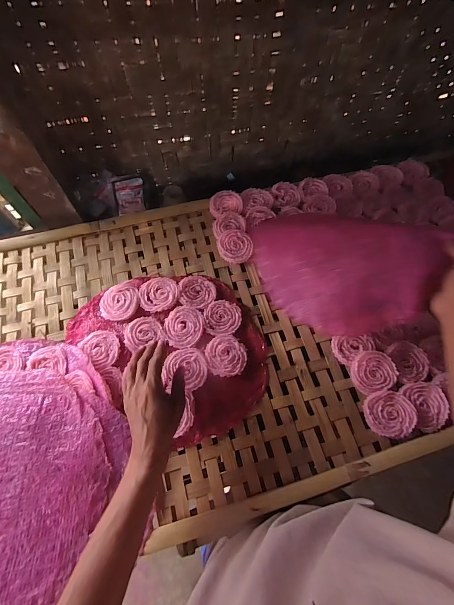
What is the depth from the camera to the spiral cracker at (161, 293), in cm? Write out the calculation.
Opposite edges: (139, 294), (178, 294)
Physical span across the line of sight ~ 7.8 cm
Span in pixels = 178 - 139 = 39 px
Focal length ~ 290 px
Depth = focal length * physical span / span in pixels = 290 * 7.8 / 39 = 58.0 cm
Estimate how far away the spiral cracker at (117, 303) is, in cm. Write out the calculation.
Opposite edges: (123, 282), (123, 322)
Physical span across the line of sight ~ 7.7 cm
Span in pixels = 322 - 282 = 40 px
Depth = focal length * physical span / span in pixels = 290 * 7.7 / 40 = 55.8 cm
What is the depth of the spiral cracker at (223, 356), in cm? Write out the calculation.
Opposite edges: (225, 334), (225, 377)
Physical span across the line of sight ~ 7.8 cm
Span in pixels = 377 - 334 = 43 px
Depth = focal length * physical span / span in pixels = 290 * 7.8 / 43 = 52.6 cm
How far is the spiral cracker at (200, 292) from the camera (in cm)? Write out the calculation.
Opposite edges: (179, 292), (217, 292)
Physical span across the line of sight ~ 7.7 cm
Span in pixels = 217 - 179 = 38 px
Depth = focal length * physical span / span in pixels = 290 * 7.7 / 38 = 58.8 cm
